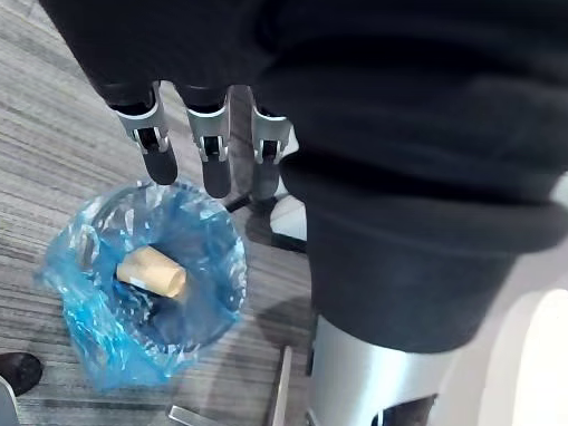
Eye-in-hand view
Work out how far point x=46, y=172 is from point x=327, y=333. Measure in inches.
25.8 inches

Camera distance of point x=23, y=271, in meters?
0.524 meters

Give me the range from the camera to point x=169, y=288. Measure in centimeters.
53.0 centimeters

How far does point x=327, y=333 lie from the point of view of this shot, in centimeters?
7.6 centimeters

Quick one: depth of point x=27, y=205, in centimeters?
54.7 centimeters

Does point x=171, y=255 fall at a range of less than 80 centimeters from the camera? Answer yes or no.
Yes

